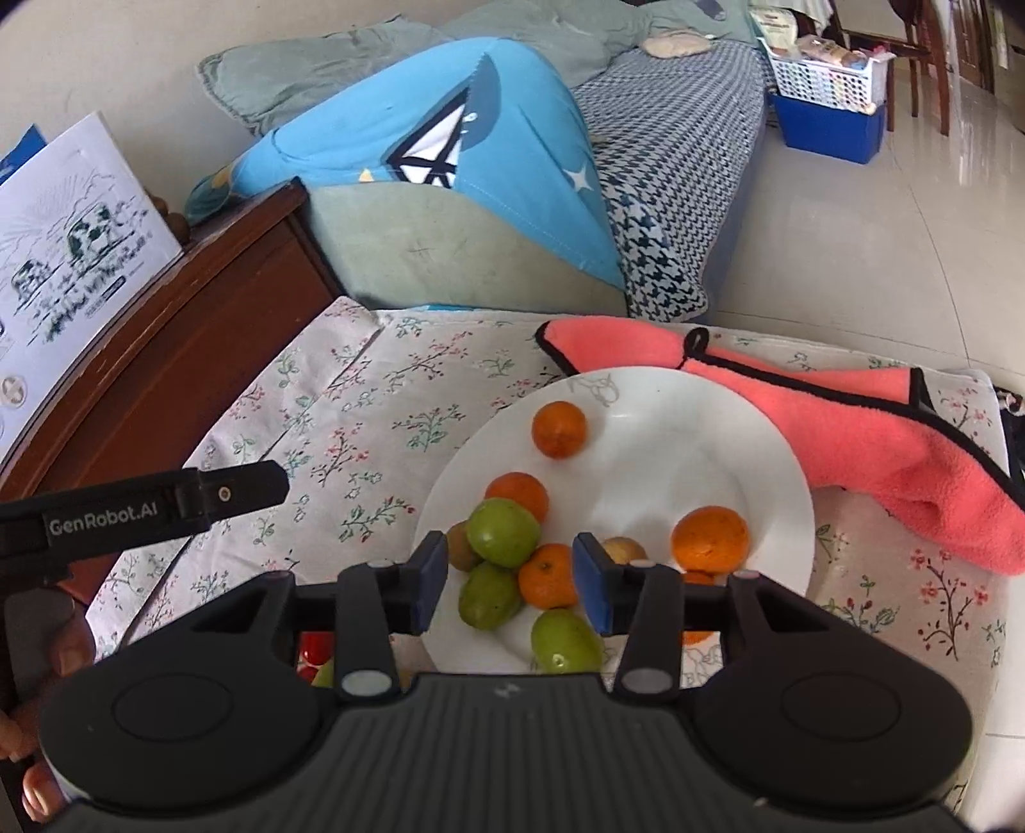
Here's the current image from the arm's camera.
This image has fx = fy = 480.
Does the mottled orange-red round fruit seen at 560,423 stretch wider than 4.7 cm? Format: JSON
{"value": false}

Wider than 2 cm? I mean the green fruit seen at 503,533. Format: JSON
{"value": true}

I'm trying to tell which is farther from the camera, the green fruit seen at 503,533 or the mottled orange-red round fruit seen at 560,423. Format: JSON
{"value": "mottled orange-red round fruit"}

